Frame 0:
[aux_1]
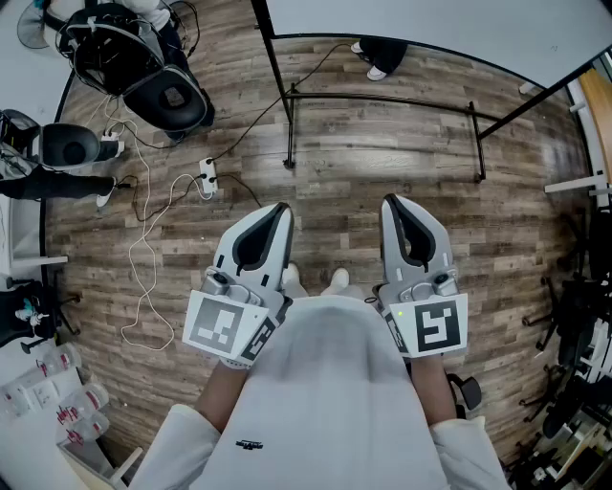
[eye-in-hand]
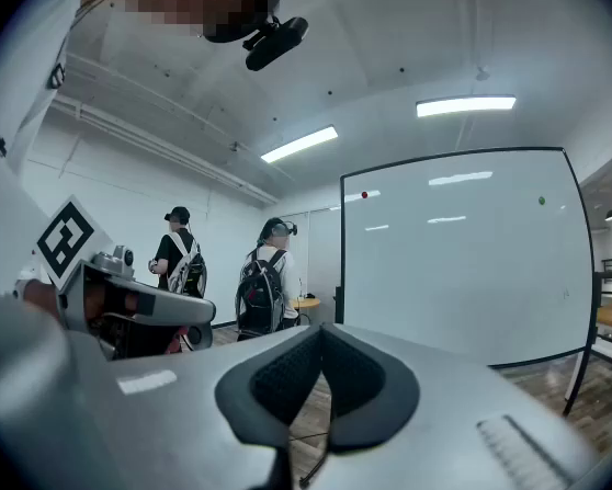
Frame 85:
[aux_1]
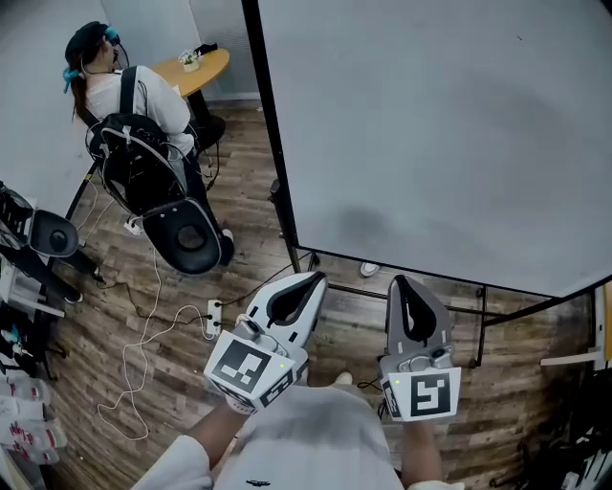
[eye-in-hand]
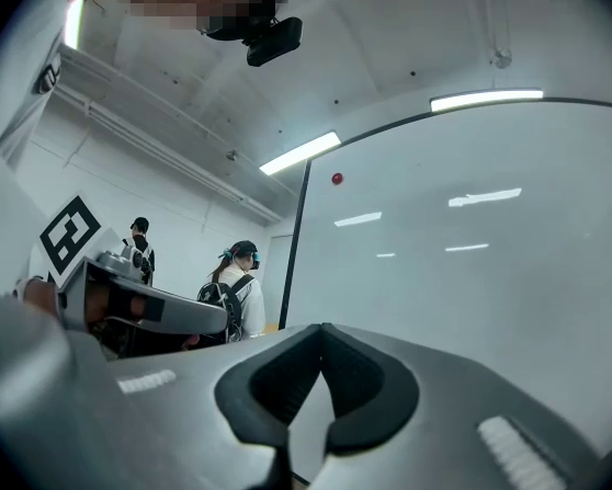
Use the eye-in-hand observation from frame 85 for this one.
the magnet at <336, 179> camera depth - 0.40 m
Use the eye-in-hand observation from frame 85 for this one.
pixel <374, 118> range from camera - 1.77 m
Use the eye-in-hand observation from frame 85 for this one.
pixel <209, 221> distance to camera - 2.71 m
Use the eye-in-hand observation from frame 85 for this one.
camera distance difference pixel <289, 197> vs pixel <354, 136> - 1.34 m
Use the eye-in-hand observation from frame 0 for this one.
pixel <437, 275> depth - 0.51 m
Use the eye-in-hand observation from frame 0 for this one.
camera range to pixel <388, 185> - 0.66 m
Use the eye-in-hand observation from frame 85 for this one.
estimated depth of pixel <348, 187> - 0.37 m
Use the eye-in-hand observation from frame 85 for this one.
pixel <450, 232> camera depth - 0.20 m
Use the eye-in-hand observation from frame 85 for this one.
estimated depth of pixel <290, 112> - 2.04 m
